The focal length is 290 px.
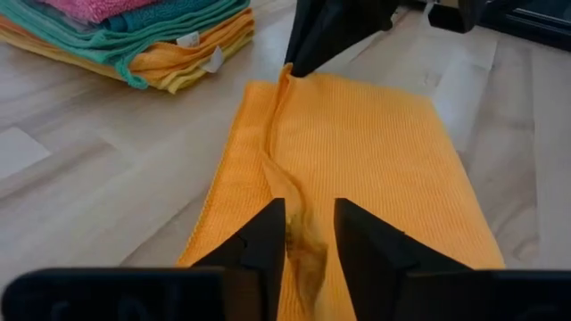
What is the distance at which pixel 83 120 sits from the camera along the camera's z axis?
0.206 m

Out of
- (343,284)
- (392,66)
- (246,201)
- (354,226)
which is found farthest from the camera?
(392,66)

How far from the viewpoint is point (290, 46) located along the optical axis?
228 mm

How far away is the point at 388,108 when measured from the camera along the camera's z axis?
255 millimetres

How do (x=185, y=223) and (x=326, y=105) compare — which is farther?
(x=326, y=105)

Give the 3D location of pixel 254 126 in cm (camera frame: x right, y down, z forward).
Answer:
(-2.5, -2.9, 22.2)

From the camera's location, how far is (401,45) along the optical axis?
0.371 metres

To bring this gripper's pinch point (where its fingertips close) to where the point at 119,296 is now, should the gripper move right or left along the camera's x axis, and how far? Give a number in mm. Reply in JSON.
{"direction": "left", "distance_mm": 31}

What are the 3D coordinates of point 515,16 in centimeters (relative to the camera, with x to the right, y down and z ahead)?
(35.1, -22.8, 44.1)

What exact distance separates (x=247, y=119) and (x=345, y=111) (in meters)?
0.084

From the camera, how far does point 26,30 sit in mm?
233

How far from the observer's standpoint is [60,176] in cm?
17.0

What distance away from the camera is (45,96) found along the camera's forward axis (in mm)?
218

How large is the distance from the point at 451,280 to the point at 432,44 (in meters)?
0.424

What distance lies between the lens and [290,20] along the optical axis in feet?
1.267

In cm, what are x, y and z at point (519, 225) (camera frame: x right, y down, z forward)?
(15.4, 4.1, 19.0)

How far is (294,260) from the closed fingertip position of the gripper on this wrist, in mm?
49

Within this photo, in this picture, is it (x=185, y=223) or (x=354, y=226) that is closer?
(x=354, y=226)

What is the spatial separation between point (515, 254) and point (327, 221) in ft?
0.382

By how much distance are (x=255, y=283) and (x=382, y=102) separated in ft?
0.775

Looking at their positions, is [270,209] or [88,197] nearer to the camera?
[270,209]

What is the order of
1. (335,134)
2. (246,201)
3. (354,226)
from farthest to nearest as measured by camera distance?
(335,134), (246,201), (354,226)

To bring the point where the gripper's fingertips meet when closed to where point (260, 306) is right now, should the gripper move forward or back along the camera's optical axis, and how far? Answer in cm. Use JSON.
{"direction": "back", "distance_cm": 4.5}

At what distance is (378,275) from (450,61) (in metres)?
0.372

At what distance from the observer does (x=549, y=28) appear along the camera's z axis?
43.0 cm

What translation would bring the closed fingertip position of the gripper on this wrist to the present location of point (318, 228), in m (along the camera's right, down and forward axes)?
(0.008, 0.018, 0.056)

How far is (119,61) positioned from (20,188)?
0.350 feet
